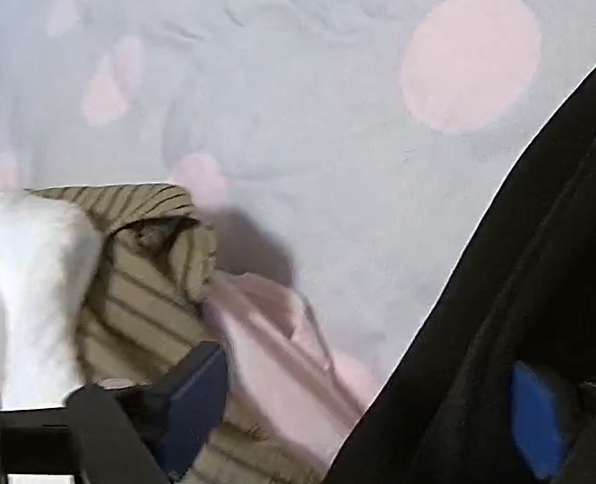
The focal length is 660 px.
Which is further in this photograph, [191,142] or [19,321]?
[191,142]

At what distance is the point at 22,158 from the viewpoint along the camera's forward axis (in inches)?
20.85

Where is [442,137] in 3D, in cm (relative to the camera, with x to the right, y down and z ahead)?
(6.3, -4.6, 28.4)

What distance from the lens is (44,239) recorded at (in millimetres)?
285

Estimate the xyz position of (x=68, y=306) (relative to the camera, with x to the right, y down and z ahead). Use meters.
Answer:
(-0.096, 0.028, 0.265)

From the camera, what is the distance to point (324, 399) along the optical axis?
10.47 inches

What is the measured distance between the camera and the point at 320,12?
0.345 m

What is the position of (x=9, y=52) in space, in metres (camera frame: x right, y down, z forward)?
(-0.296, -0.186, 0.606)

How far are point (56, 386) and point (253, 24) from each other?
0.786 feet

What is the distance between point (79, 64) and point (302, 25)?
0.235m

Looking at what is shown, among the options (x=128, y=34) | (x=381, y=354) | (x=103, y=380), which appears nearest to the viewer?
(x=103, y=380)

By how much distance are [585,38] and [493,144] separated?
0.061 meters

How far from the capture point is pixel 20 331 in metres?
0.259

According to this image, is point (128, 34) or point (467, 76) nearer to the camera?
point (467, 76)

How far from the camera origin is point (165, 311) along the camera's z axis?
0.266 metres

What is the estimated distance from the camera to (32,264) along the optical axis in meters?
0.277

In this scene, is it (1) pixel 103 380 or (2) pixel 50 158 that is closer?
(1) pixel 103 380

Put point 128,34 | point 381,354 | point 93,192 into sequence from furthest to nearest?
1. point 128,34
2. point 93,192
3. point 381,354

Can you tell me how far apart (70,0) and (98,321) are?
391mm

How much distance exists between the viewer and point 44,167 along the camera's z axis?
0.501 meters

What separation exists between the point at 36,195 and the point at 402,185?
0.627ft

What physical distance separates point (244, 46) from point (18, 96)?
29.6 cm

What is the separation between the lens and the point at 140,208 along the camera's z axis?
0.297 metres
